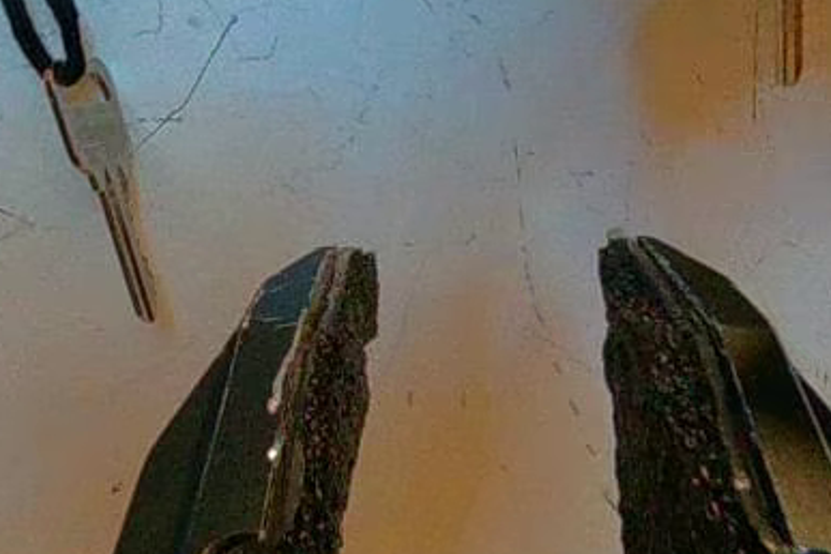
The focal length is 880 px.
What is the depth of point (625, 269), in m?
0.101
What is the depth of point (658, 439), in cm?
8.9
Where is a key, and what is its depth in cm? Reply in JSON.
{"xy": [91, 121], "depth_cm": 13.4}
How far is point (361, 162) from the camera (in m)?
0.143
